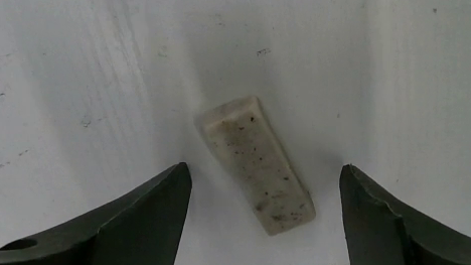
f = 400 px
Query: How broad is the small speckled white eraser block? Use centimetres.
Result: approximately 2.0 cm
Query: Give the depth of the small speckled white eraser block relative to the camera. Use centimetres.
Result: approximately 13.2 cm
